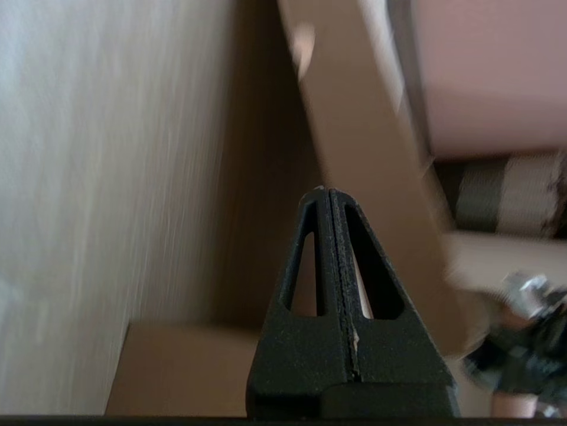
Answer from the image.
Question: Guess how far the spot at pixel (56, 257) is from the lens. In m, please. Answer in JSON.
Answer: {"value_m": 0.167}

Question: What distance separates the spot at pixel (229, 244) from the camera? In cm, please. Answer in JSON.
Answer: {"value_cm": 30.9}

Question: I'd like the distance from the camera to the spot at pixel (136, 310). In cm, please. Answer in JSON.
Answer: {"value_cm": 21.6}

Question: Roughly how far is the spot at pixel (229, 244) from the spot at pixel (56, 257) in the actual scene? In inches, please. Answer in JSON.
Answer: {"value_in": 6.0}

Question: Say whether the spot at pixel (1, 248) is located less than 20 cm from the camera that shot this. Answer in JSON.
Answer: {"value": true}

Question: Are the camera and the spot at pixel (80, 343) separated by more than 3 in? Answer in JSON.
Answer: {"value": true}

